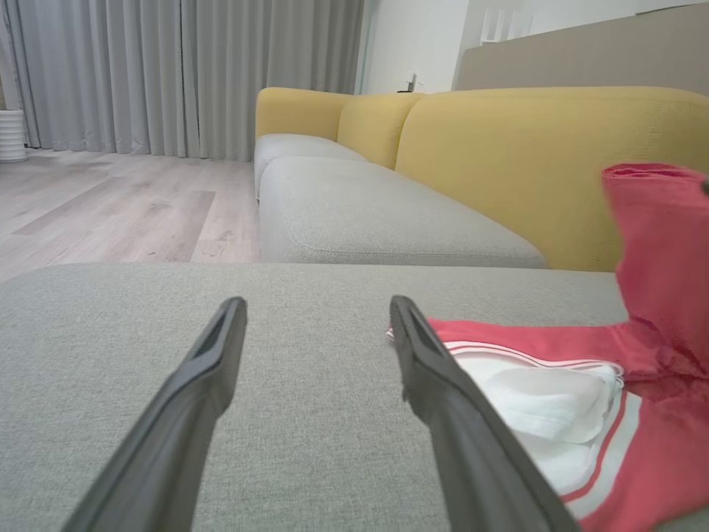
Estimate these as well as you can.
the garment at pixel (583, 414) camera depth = 0.24 meters.
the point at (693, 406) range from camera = 0.27 meters.
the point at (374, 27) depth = 3.00 meters.
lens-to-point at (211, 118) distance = 3.31 meters.
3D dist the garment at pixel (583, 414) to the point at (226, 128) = 3.71 meters.
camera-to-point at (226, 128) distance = 3.38 meters.
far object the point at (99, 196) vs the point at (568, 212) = The point at (99, 196).
